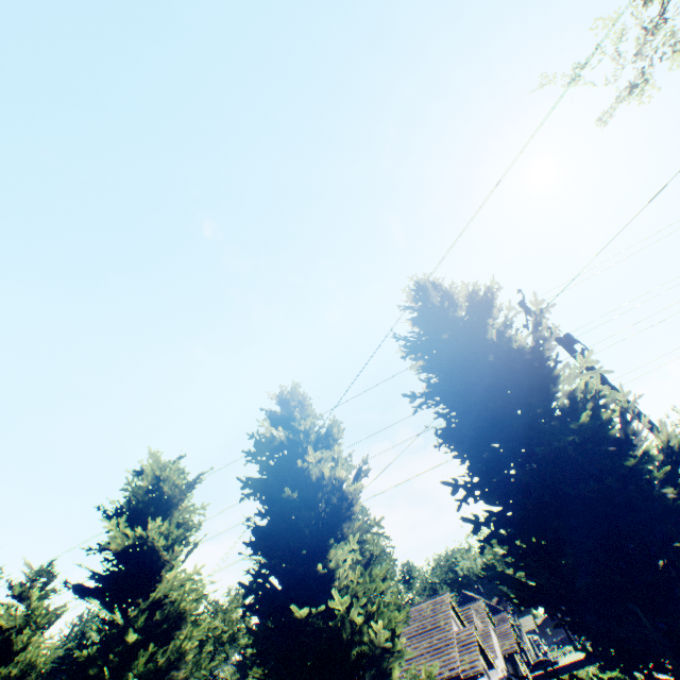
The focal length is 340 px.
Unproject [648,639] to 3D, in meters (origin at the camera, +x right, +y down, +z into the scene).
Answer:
(3.67, 3.56, 4.05)

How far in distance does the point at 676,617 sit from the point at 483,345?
4473 mm

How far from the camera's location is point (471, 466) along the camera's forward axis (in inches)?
262

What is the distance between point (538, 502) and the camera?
17.1 feet

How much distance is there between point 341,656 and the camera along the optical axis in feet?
18.8

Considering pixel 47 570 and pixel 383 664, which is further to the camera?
pixel 47 570

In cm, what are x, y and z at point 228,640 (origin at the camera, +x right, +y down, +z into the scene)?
(-2172, 5871, 6650)

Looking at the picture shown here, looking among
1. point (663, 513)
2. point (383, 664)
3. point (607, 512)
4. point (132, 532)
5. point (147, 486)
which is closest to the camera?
point (663, 513)

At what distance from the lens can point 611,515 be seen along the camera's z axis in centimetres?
510

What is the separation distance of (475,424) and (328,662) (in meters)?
5.45

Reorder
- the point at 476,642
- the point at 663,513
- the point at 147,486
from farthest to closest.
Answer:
the point at 476,642 → the point at 147,486 → the point at 663,513

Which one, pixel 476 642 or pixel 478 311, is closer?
pixel 478 311

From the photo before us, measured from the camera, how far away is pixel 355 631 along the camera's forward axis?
6.35m

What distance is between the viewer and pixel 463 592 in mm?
55031

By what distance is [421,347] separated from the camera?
31.9 ft

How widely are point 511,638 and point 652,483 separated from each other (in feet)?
141

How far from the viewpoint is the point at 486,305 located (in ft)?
28.7

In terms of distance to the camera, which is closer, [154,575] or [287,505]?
[287,505]

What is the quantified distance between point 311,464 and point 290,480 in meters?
0.77

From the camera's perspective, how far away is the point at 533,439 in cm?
720

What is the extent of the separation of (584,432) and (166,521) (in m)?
11.0

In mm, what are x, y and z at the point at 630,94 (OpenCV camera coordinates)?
(13328, -11281, 15594)

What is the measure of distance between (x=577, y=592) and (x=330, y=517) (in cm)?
504
